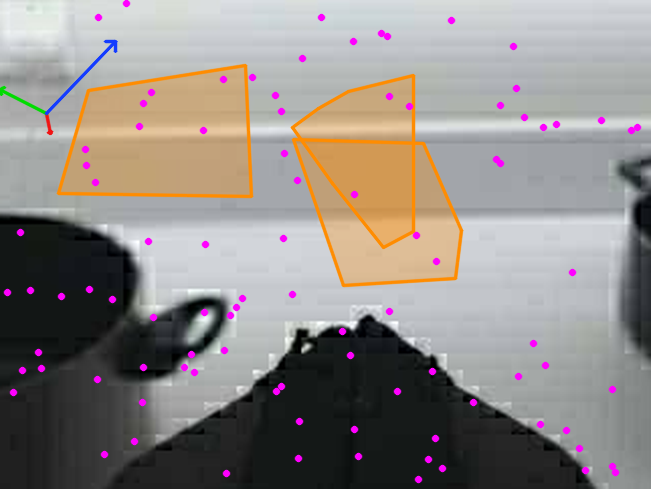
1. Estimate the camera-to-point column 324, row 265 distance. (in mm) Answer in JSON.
{"estimate_mm": 1095}
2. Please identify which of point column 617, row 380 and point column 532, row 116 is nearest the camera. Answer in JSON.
{"estimate": "point column 617, row 380"}
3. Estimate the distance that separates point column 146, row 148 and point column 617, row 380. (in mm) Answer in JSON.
{"estimate_mm": 448}
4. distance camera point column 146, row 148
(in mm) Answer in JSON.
{"estimate_mm": 1115}
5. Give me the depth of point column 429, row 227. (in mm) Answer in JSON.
{"estimate_mm": 1139}
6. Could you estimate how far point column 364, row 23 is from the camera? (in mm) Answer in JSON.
{"estimate_mm": 1058}
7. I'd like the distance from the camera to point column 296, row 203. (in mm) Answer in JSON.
{"estimate_mm": 1128}
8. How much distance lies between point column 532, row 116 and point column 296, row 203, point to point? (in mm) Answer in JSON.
{"estimate_mm": 216}
